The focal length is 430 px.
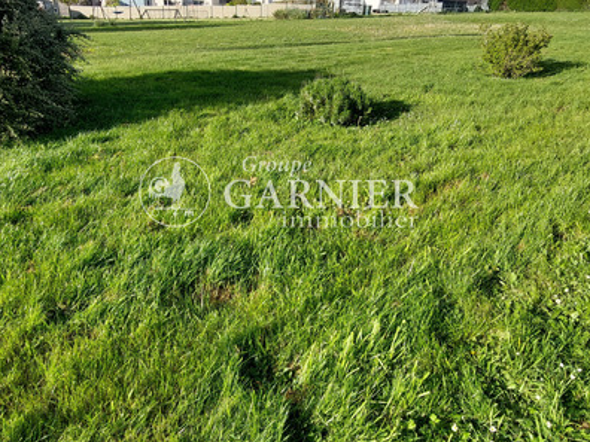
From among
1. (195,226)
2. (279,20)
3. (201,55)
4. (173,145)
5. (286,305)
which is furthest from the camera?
(279,20)

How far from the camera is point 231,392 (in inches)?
73.2

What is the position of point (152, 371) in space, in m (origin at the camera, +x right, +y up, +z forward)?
(-0.63, -0.66, 1.92)

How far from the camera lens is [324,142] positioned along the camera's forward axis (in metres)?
4.86

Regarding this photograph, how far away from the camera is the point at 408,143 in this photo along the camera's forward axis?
16.0ft

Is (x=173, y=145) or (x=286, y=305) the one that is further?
(x=173, y=145)

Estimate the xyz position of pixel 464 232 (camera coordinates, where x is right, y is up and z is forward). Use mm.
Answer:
(1193, -72, 3115)

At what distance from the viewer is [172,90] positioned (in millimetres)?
7537

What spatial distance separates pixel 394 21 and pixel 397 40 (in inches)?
602

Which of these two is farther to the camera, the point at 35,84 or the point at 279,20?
the point at 279,20

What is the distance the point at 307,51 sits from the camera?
45.3ft

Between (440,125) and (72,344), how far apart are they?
4.86 metres

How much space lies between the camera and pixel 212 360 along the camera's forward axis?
1979mm

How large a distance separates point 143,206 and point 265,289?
1.45m

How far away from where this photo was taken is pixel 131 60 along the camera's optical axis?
38.4ft

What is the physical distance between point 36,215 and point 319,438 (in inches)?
104

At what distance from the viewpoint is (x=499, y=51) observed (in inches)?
342

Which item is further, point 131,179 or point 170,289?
point 131,179

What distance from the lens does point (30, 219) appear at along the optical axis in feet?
10.3

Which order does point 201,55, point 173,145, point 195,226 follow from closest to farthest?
point 195,226, point 173,145, point 201,55

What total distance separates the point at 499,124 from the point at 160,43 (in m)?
14.5

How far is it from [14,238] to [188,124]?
304 cm

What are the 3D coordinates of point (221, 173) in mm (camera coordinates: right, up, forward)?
(-702, 459, 3976)
